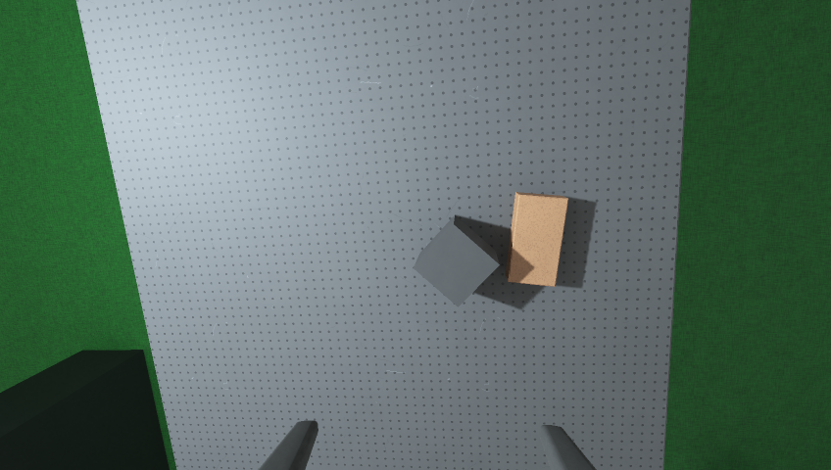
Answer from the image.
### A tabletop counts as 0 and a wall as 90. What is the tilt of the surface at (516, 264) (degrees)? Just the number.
1

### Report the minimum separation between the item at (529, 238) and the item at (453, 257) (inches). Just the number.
0.4

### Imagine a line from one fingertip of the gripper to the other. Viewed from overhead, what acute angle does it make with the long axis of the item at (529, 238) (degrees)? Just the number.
86

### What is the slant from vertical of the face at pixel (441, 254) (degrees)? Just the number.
90

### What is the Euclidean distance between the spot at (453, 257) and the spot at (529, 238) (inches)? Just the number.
2.6

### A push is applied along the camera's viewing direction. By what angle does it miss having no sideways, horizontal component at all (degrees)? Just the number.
14

